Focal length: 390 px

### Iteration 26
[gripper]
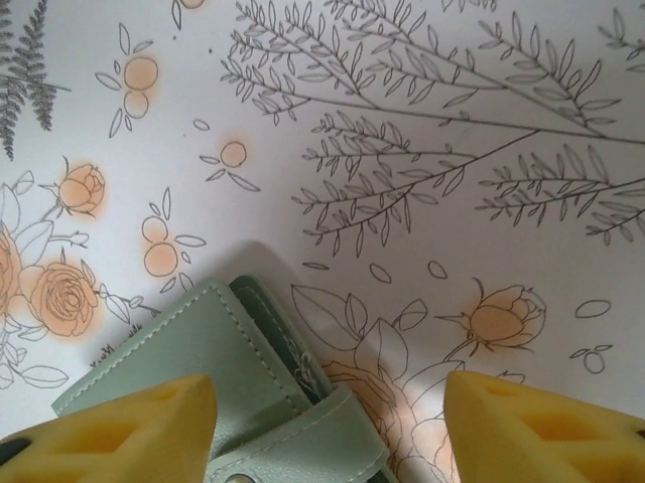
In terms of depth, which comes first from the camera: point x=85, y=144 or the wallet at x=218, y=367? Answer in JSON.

{"result": "wallet at x=218, y=367"}


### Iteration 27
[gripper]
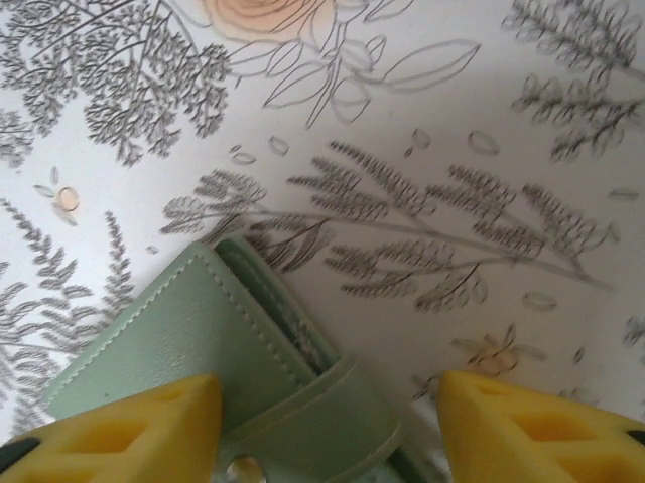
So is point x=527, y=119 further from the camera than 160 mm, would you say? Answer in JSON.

{"result": false}

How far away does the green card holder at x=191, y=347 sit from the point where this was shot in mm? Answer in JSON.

{"result_mm": 98}

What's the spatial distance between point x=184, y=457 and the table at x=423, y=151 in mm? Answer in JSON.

{"result_mm": 79}


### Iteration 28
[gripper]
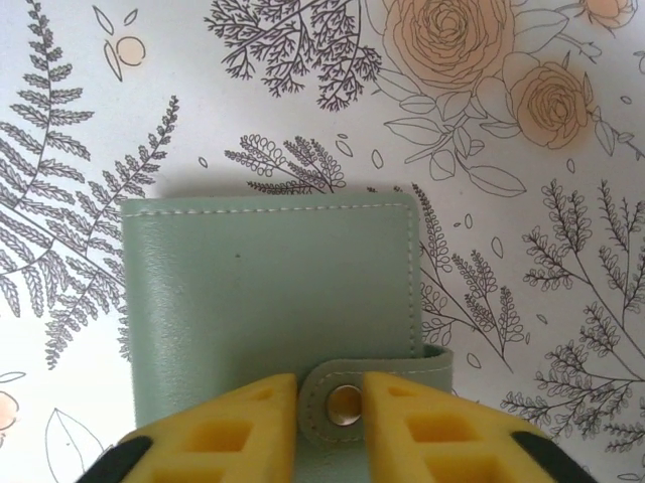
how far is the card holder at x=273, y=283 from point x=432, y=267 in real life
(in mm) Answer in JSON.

{"result_mm": 53}

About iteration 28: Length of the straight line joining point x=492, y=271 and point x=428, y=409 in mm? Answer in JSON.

{"result_mm": 66}

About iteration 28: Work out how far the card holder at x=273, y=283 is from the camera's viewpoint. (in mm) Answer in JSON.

{"result_mm": 92}

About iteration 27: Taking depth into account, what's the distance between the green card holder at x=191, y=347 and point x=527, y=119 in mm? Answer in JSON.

{"result_mm": 93}

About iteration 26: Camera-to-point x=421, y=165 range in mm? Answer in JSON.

{"result_mm": 108}

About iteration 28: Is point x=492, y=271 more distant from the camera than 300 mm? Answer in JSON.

{"result": false}

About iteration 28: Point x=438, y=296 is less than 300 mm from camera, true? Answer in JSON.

{"result": true}

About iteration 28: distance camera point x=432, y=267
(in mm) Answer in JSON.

{"result_mm": 120}

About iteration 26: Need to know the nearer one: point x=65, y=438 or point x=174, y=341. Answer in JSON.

{"result": "point x=65, y=438"}

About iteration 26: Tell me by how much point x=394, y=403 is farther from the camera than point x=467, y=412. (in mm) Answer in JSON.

{"result_mm": 32}

